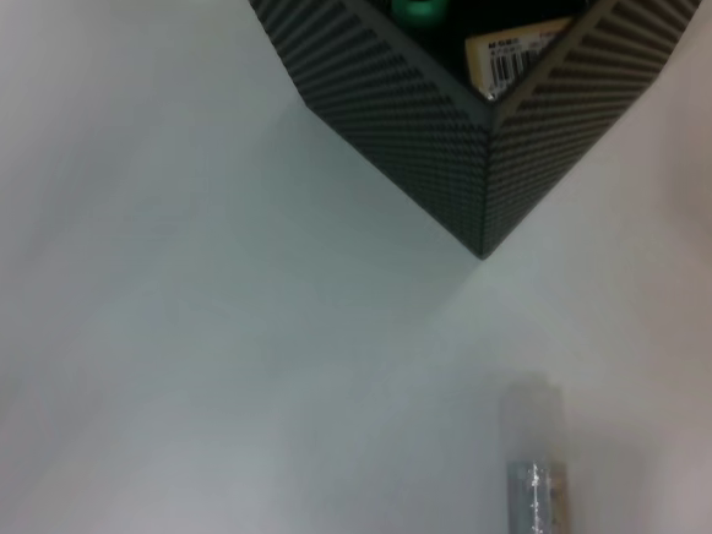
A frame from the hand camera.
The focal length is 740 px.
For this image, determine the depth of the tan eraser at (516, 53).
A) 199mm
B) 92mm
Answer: A)
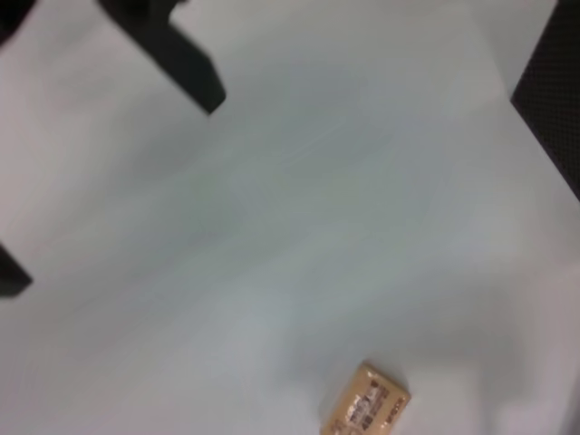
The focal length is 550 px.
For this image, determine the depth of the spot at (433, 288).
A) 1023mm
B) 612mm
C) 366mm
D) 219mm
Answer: D)
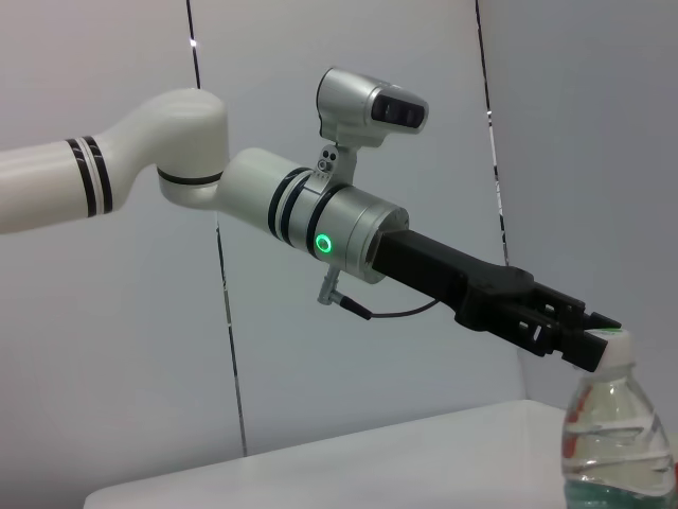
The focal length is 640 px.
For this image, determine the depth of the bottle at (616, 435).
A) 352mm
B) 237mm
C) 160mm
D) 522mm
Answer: A)
